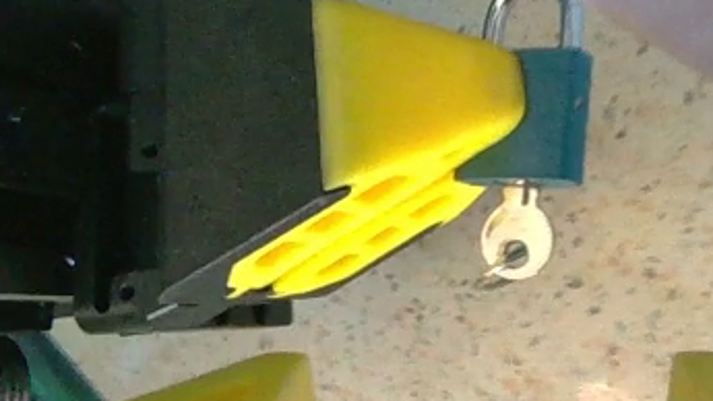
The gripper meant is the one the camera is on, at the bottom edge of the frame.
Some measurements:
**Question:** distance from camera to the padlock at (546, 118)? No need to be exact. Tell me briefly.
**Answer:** That's 146 mm.

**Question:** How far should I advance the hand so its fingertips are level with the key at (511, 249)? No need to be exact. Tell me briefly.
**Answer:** Something like 53 mm.

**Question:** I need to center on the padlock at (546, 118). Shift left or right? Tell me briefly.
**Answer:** Going by the photo, right.

